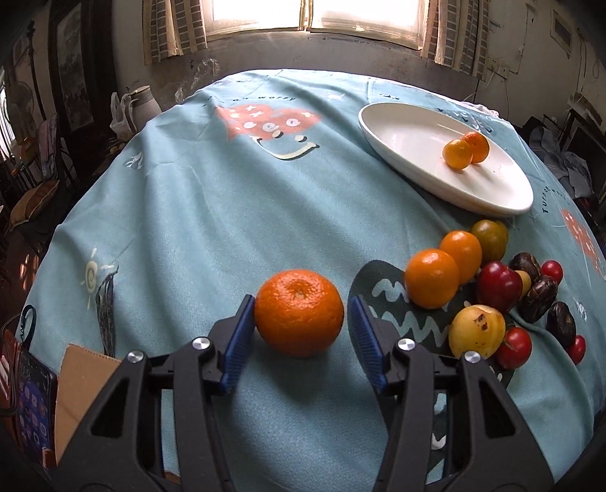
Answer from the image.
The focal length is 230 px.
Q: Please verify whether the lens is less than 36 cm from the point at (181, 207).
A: Yes.
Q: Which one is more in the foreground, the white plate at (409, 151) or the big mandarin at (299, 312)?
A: The big mandarin.
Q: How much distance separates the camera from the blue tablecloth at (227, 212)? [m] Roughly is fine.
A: 0.18 m.
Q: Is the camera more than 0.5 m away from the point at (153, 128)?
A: No.
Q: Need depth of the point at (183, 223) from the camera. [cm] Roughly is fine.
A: 16 cm.
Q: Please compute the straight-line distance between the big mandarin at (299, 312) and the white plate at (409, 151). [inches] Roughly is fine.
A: 10 in.
